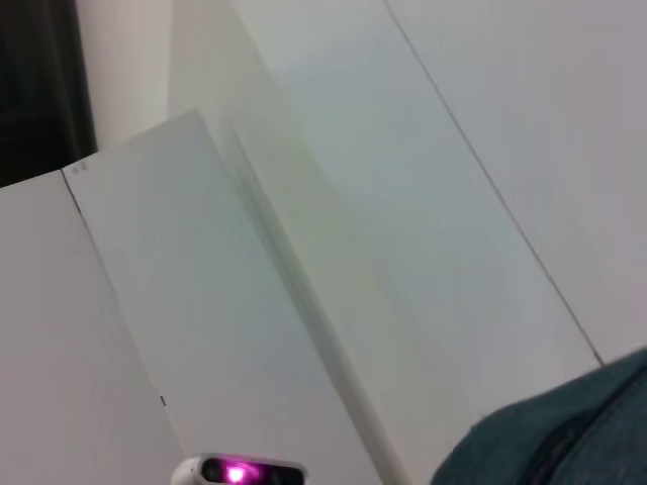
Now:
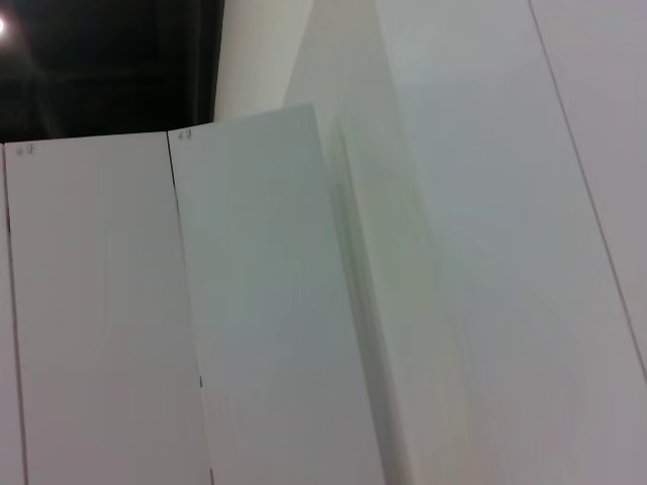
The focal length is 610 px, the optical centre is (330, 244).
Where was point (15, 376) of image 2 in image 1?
out of view
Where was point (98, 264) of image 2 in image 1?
[26, 313]
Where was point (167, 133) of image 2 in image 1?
[61, 171]
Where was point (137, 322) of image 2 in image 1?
[81, 359]
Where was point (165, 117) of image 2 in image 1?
[47, 161]
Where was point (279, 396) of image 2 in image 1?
[238, 389]
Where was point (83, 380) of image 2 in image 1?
[41, 428]
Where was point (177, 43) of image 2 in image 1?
[41, 84]
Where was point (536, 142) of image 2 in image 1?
[402, 95]
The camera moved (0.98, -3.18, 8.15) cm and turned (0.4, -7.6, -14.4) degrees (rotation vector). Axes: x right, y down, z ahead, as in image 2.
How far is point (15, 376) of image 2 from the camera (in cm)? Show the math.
Match in image 1: out of view, so can't triangulate
Depth ≈ 133.9 cm
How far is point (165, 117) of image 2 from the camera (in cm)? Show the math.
Match in image 1: (47, 161)
Lens distortion: small
Without the rotation = (47, 161) rotated by (-0.4, 7.6, 14.4) degrees = (167, 114)
Disparity in y = 114 - 117 = -3 px, too small to triangulate
Depth ≈ 479.8 cm
